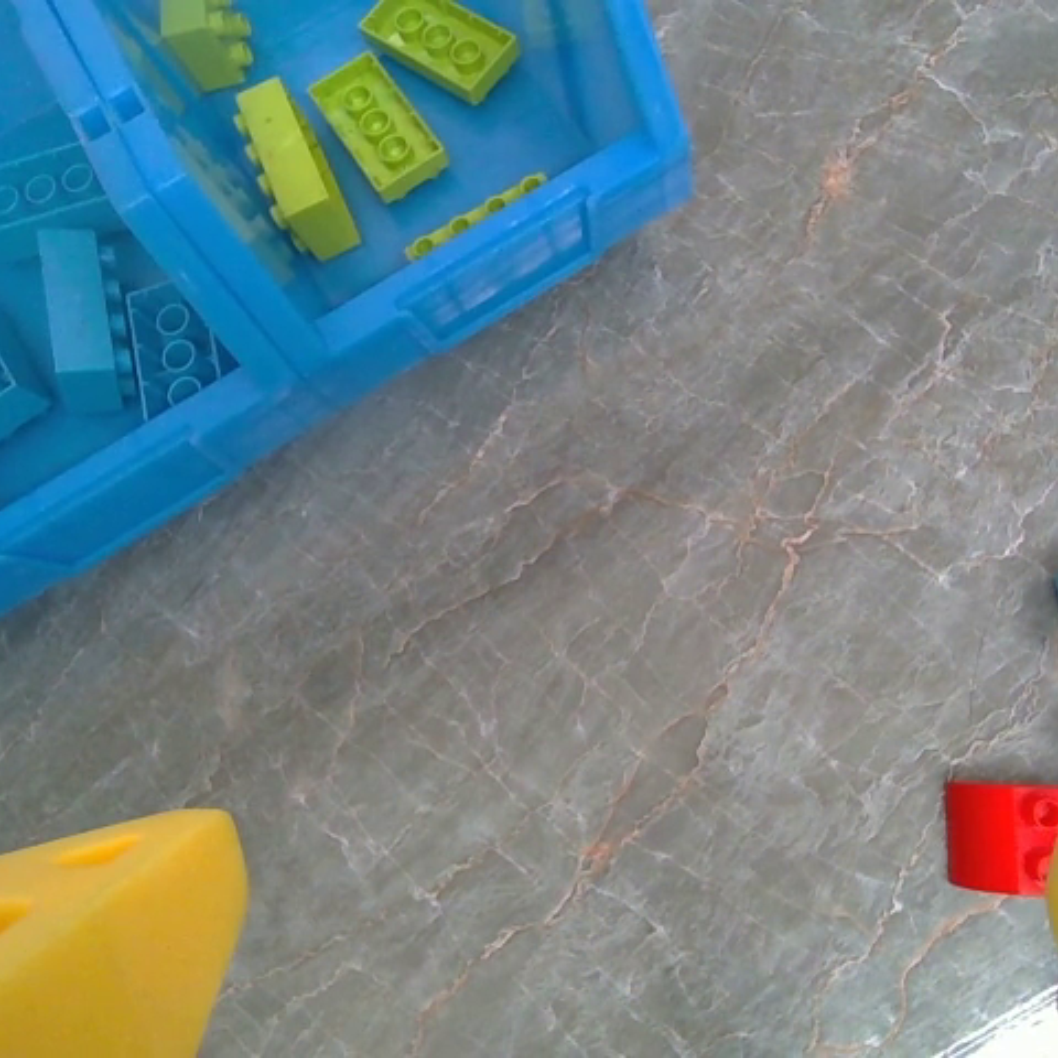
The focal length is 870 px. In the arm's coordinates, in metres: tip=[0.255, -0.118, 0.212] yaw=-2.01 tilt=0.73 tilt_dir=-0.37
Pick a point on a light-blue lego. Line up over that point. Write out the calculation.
Light-blue lego: at (93, 362)
Where the gripper would land: (688, 804)
Error right in the image ≈ -0.214 m
Error up in the image ≈ 0.156 m
Image right, in the arm's axes = (cos(yaw), sin(yaw)) = (cos(-2.01), sin(-2.01)) = (-0.425, -0.905)
Image up, in the arm's axes = (-sin(yaw), cos(yaw)) = (0.905, -0.425)
Move = error right · image right + error up · image up = -0.214 · (-0.425, -0.905) + 0.156 · (0.905, -0.425) = (0.232, 0.127) m
Target = tip + move = (0.255, -0.118) + (0.232, 0.127) = (0.487, 0.009) m
Length of the move = √(0.232² + 0.127²) = 0.264 m
Already lined up (within 0.02 m)? 0.264 ≥ 0.02, so no
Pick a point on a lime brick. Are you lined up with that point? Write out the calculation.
Lime brick: at (375, 122)
Where the gripper would land: (688, 804)
Error right in the image ≈ -0.124 m
Error up in the image ≈ 0.272 m
Image right, in the arm's axes = (cos(yaw), sin(yaw)) = (cos(-2.01), sin(-2.01)) = (-0.425, -0.905)
Image up, in the arm's axes = (-sin(yaw), cos(yaw)) = (0.905, -0.425)
Move = error right · image right + error up · image up = -0.124 · (-0.425, -0.905) + 0.272 · (0.905, -0.425) = (0.299, -0.003) m
Target = tip + move = (0.255, -0.118) + (0.299, -0.003) = (0.554, -0.121) m
Length of the move = √(0.299² + (-0.003)²) = 0.299 m
Lined up (within 0.02 m)? 0.299 ≥ 0.02, so no
